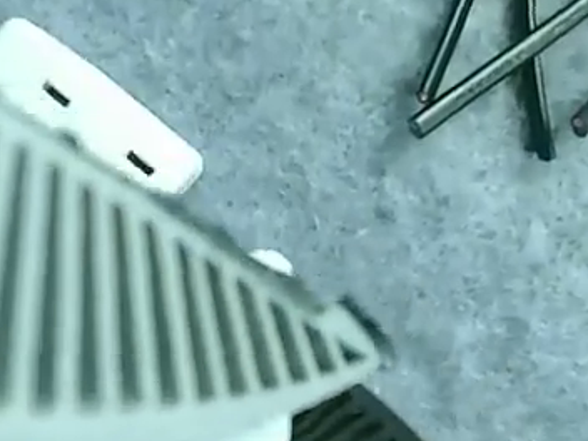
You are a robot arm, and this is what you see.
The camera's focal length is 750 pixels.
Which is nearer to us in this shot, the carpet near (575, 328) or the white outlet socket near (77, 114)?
white outlet socket
